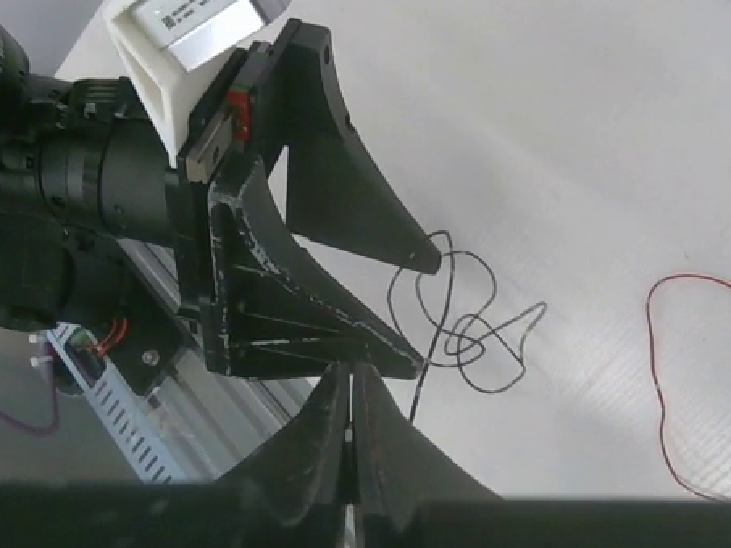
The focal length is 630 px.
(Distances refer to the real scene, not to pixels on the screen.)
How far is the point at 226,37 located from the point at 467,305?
276mm

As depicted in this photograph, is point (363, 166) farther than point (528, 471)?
No

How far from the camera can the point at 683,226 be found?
373mm

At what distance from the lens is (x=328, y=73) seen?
259 millimetres

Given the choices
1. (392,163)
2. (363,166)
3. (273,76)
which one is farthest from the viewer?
(392,163)

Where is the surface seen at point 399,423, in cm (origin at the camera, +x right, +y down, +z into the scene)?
(0.6, 2.5, 10.4)

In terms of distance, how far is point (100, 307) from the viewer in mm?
510

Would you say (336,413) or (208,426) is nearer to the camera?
(336,413)

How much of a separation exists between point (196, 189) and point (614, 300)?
27.1 cm

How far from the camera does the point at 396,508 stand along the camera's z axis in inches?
2.64

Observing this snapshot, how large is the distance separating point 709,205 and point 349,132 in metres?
0.229

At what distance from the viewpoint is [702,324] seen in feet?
1.174

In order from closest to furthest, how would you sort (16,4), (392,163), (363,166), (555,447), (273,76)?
1. (273,76)
2. (363,166)
3. (555,447)
4. (392,163)
5. (16,4)

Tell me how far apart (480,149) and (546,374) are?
0.523ft

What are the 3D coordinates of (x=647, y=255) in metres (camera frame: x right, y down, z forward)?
(0.168, -0.011, 0.378)

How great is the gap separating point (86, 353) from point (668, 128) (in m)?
0.498

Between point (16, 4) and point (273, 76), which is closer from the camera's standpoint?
point (273, 76)

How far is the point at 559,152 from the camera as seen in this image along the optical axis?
41.4cm

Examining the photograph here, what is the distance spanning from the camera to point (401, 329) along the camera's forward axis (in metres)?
0.436

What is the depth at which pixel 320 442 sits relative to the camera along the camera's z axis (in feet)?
0.309

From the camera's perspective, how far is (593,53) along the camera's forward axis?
16.45 inches

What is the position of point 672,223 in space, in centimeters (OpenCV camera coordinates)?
(18.2, -3.0, 37.6)

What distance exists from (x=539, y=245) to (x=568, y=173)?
0.050 metres
